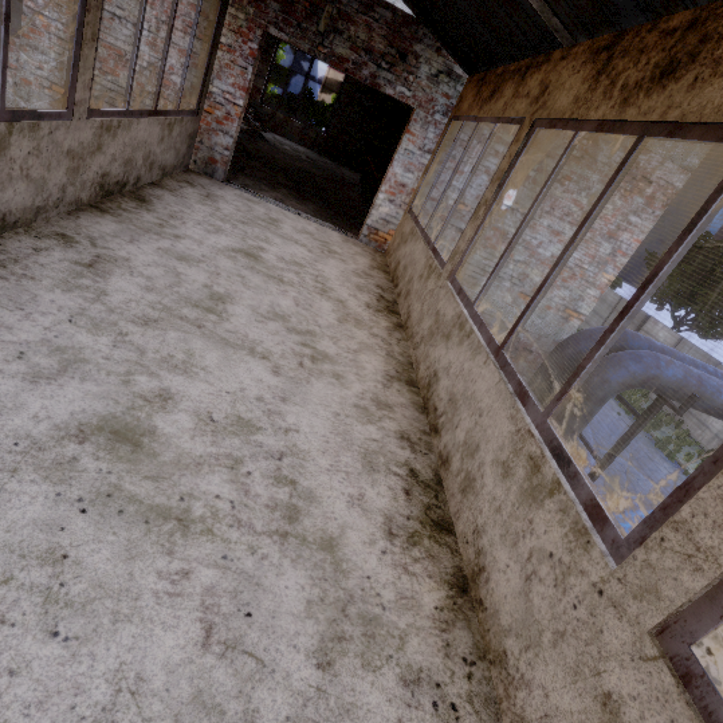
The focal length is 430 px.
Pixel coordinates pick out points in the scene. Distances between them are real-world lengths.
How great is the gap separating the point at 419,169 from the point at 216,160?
10.5 ft

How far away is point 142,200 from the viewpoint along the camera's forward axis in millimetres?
4762

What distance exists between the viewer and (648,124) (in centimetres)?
215

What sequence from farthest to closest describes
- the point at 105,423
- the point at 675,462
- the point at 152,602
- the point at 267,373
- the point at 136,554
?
the point at 675,462 → the point at 267,373 → the point at 105,423 → the point at 136,554 → the point at 152,602

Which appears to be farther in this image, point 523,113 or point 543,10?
point 523,113

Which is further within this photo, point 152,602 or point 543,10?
point 543,10

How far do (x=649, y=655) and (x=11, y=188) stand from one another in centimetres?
432

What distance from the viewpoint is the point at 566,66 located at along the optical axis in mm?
3190

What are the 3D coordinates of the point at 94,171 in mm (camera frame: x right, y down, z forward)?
(-2528, -1813, 3984)

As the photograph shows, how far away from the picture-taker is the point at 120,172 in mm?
4481

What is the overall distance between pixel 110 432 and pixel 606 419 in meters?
20.9

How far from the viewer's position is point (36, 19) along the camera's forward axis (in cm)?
547

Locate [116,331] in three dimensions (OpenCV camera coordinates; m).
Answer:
(-1.57, -0.20, 2.76)

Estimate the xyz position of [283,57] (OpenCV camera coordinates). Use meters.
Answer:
(-5.57, -21.87, 29.54)

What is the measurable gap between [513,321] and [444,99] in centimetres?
406

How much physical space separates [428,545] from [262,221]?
16.2ft

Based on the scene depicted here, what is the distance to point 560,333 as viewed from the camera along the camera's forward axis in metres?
8.32

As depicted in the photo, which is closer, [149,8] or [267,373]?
[267,373]

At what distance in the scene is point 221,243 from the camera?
470 centimetres

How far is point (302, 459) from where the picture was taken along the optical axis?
253cm

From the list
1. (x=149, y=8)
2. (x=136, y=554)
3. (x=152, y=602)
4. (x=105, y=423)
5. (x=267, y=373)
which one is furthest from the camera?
(x=149, y=8)

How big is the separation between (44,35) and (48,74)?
459 millimetres

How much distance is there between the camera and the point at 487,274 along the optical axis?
302 inches
